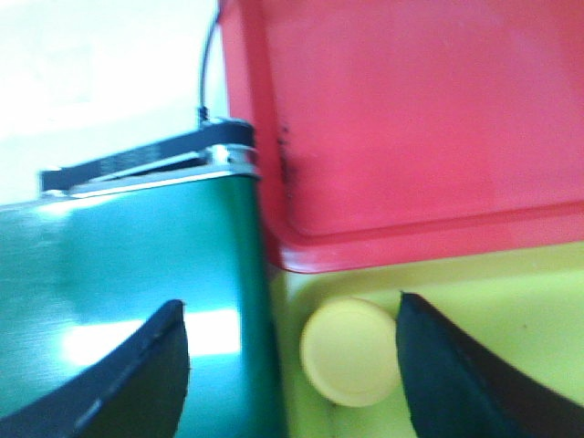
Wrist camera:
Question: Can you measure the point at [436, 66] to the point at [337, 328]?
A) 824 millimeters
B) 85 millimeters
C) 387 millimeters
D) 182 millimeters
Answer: D

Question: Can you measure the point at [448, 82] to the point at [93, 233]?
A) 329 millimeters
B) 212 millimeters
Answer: B

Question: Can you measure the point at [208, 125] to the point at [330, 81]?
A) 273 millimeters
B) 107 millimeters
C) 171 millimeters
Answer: B

